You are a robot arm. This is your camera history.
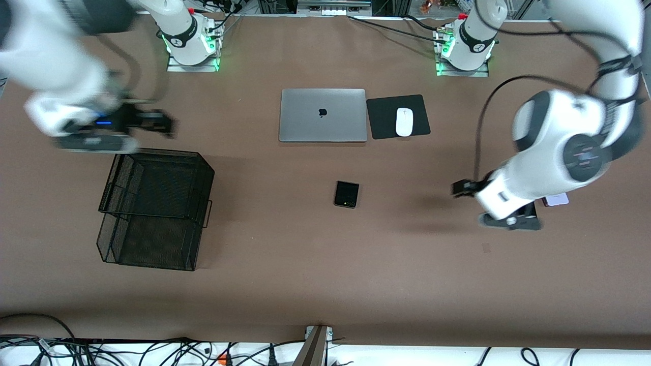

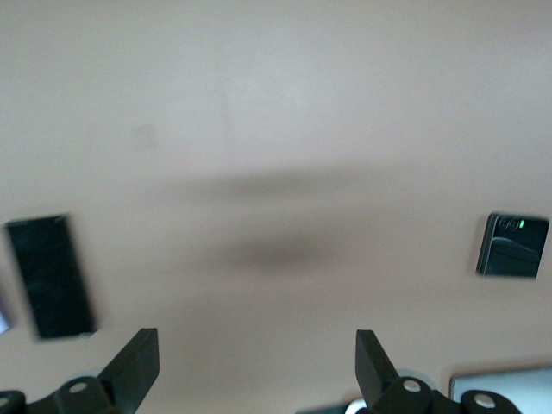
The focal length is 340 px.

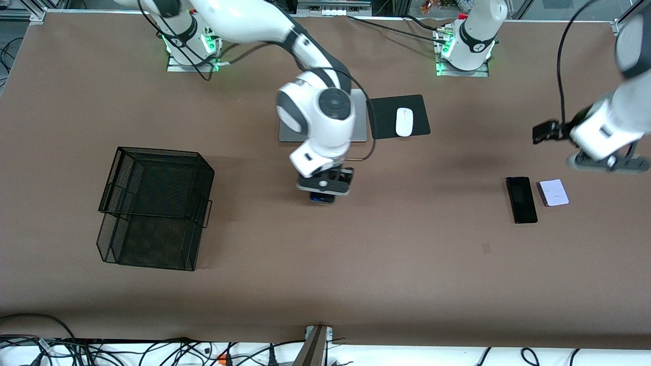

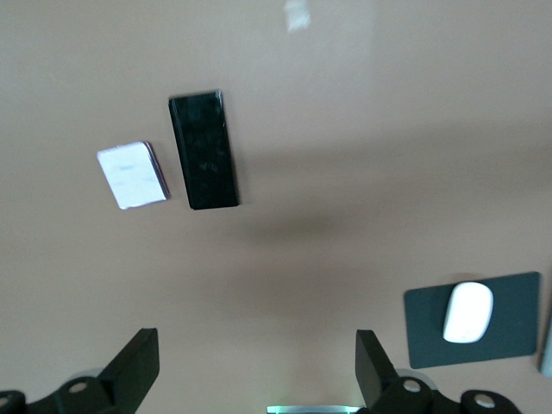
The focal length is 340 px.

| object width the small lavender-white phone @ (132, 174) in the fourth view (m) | 0.077 |
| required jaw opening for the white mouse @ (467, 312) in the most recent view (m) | 0.065 |
